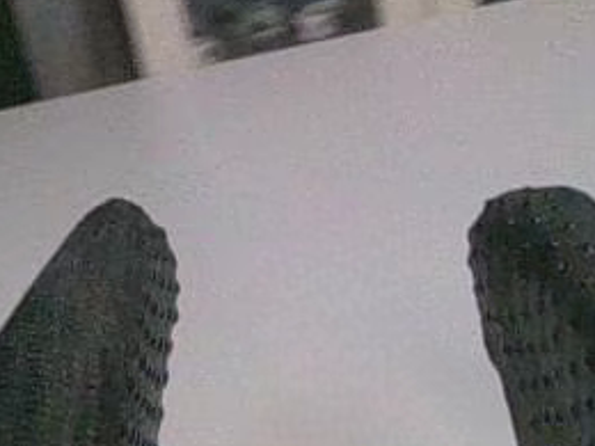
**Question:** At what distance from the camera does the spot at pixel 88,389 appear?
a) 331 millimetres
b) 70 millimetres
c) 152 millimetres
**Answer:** b) 70 millimetres

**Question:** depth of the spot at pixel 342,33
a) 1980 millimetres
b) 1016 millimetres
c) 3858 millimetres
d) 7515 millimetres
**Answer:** b) 1016 millimetres

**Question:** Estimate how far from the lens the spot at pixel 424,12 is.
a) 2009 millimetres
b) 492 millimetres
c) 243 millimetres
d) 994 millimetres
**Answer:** d) 994 millimetres

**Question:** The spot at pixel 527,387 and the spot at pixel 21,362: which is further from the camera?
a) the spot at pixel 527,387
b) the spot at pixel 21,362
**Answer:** a) the spot at pixel 527,387

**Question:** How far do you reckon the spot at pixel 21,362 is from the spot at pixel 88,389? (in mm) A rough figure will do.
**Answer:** 6 millimetres

